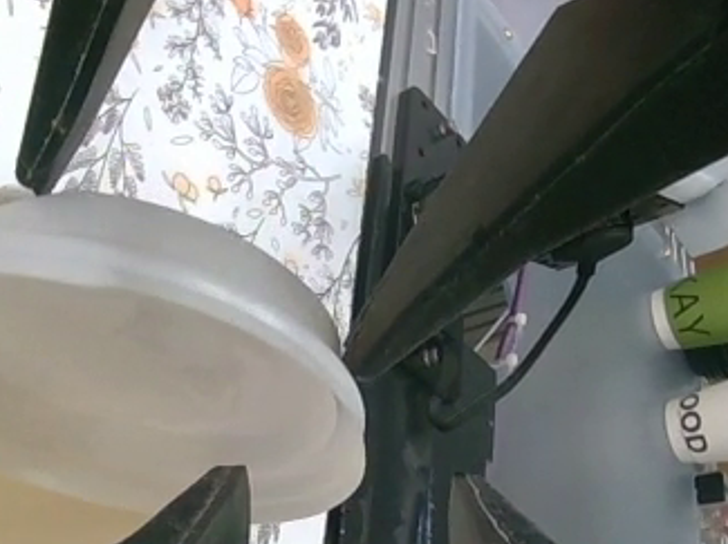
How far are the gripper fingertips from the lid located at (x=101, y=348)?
around 0.05m
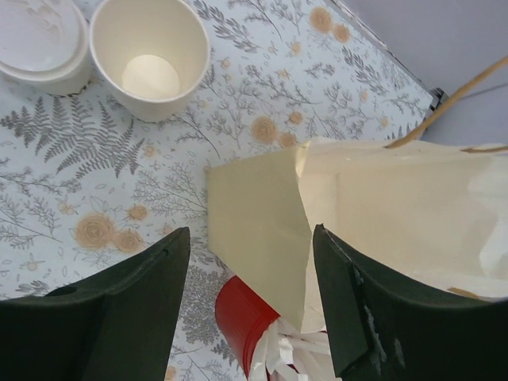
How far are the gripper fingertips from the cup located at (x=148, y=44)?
around 0.25m
